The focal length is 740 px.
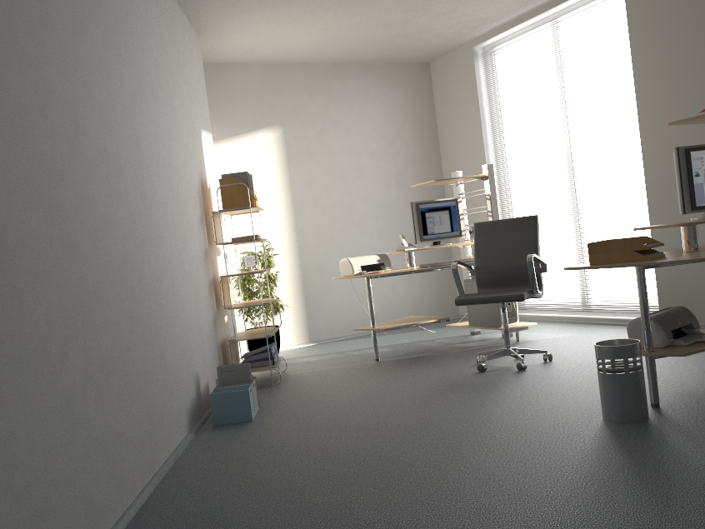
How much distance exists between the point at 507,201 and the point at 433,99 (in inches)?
62.4

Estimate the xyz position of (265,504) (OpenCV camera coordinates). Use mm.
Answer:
(-349, 962, 2942)

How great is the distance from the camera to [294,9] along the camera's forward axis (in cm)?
614

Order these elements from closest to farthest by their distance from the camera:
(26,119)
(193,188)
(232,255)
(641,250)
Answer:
(26,119)
(641,250)
(193,188)
(232,255)

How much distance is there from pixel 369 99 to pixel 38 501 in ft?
21.9

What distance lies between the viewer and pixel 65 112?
285 centimetres

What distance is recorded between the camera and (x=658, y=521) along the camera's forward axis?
7.77 feet

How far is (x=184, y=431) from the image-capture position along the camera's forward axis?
4.15 metres

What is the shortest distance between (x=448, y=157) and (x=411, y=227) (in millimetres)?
923

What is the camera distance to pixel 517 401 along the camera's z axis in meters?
4.19

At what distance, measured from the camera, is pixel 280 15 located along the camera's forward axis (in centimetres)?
623

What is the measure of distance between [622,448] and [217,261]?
12.2ft

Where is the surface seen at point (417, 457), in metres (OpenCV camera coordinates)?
(0.29, 0.87, 3.34)

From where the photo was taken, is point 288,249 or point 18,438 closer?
point 18,438

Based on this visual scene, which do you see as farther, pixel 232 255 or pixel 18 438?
pixel 232 255

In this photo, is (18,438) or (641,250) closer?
(18,438)

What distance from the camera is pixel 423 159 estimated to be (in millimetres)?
8564

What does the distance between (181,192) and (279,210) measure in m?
2.83

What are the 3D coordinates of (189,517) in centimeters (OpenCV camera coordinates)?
(-64, 100, 289)

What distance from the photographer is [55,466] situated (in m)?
2.34

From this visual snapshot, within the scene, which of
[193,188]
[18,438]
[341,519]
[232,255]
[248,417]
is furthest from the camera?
[232,255]

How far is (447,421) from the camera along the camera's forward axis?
12.9 ft

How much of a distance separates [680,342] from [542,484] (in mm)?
1411
